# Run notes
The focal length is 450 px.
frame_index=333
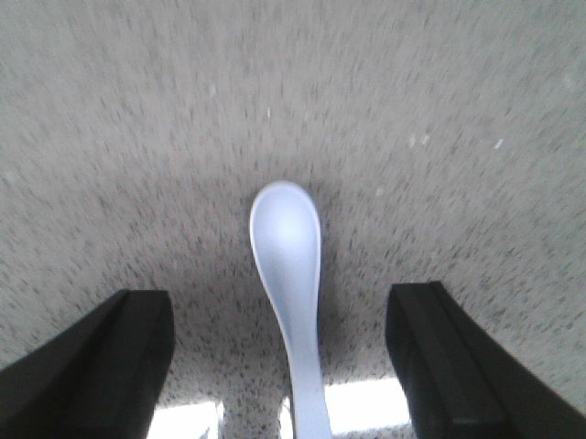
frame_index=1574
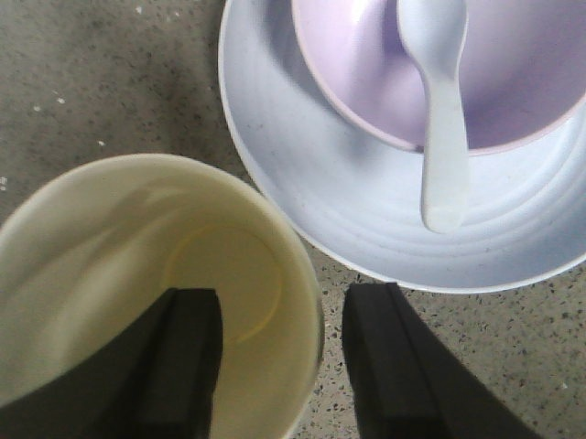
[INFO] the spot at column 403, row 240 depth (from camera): 22.9 centimeters
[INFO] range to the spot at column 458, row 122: 17.8 centimeters
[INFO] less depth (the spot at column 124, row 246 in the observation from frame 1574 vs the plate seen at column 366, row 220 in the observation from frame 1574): the spot at column 124, row 246 in the observation from frame 1574
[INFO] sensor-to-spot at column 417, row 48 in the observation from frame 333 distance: 28.8 centimeters
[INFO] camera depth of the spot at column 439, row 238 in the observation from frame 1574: 23.2 centimeters
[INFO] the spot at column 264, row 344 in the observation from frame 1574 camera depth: 16.4 centimeters
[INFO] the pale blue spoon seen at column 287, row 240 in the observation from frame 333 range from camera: 23.7 centimeters
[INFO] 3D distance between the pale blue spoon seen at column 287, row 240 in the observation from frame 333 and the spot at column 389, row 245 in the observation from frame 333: 6.0 centimeters
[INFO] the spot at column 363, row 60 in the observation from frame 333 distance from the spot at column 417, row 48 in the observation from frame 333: 3.7 centimeters
